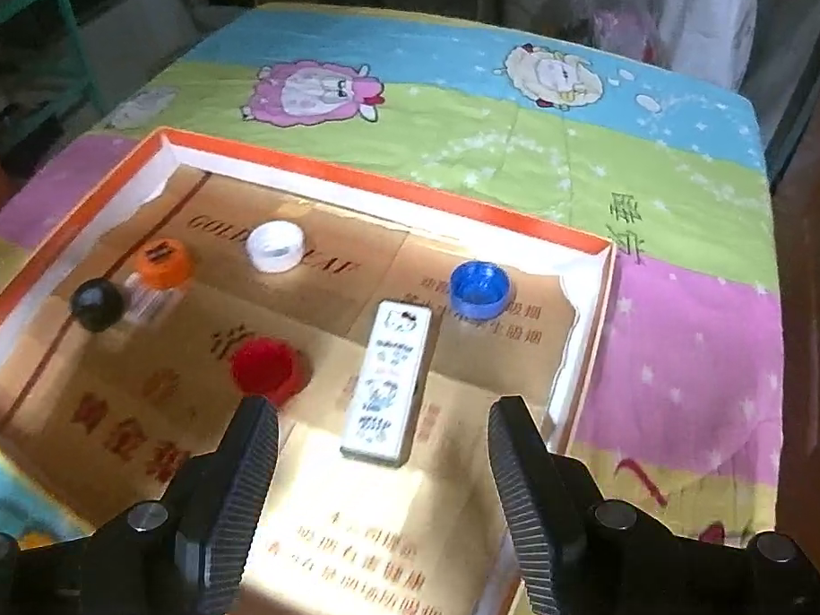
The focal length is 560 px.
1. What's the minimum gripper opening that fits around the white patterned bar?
About 2.9 centimeters.
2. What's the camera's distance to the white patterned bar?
Somewhere near 23.7 centimeters.
